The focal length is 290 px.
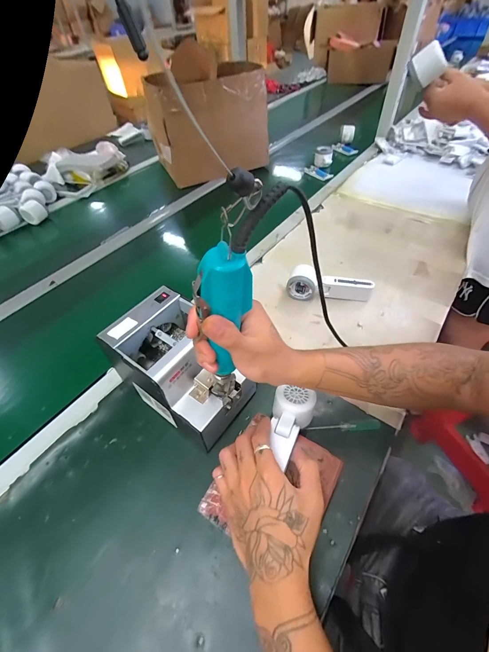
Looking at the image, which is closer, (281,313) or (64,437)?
(64,437)

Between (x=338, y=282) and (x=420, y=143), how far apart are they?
880mm

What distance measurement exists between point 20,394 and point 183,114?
94.1 centimetres

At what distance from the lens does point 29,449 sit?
441mm

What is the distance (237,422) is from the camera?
455mm

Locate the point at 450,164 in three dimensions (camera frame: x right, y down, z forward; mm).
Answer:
(707, -556, 1014)

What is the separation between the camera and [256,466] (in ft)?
1.04

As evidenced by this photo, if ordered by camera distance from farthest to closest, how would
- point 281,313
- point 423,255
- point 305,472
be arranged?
point 423,255, point 281,313, point 305,472

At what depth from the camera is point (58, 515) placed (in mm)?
384

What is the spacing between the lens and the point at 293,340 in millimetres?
551

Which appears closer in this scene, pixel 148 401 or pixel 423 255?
pixel 148 401

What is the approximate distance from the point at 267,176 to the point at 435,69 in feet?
2.00

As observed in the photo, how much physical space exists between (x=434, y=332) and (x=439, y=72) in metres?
0.51

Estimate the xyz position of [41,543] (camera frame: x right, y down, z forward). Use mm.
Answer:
(-251, 270, 365)

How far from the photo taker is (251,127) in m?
0.95

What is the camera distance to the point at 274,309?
0.60 meters

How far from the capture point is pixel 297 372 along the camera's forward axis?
331mm

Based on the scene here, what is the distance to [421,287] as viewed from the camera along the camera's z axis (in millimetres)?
637

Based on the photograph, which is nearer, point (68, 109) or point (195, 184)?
point (195, 184)

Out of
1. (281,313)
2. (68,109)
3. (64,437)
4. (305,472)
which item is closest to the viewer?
(305,472)

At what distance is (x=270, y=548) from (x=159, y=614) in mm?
161

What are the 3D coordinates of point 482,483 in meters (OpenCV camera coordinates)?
(0.759, 0.504, 0.942)

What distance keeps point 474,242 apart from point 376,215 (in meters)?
0.26
